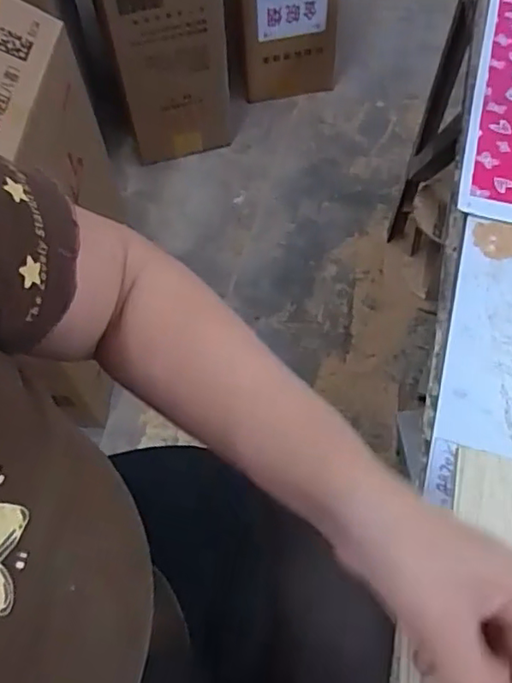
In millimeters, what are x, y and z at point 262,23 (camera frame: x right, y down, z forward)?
(17, -818, 1422)

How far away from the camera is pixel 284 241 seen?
4.405 ft

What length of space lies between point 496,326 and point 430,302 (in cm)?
82.5

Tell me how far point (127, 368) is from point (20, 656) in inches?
6.12

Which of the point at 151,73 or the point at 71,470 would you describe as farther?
the point at 151,73

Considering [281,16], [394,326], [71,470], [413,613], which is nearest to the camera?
[71,470]

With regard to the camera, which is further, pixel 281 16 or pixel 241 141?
pixel 241 141

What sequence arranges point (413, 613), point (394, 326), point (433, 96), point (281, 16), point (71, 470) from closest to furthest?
point (71, 470) → point (413, 613) → point (433, 96) → point (394, 326) → point (281, 16)

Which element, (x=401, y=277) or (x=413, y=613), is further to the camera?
(x=401, y=277)

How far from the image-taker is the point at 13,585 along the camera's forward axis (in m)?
0.19

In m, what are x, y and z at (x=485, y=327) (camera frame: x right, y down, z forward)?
(0.176, -0.012, 0.454)

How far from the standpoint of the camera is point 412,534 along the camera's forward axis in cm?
26.1

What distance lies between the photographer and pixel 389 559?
262 mm

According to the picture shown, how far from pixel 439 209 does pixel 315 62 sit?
27.69 inches

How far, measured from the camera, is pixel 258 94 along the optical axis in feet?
5.28

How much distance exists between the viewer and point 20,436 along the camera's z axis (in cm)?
20.9

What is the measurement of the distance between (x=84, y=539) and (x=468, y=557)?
16.0 centimetres

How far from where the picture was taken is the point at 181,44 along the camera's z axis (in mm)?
1240

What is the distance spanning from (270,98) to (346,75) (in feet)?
0.72

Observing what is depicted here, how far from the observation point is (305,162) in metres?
1.54

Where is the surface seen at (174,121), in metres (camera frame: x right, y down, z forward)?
(-0.207, -0.560, 1.420)

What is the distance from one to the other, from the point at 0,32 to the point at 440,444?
824 mm

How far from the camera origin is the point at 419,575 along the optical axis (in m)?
0.25
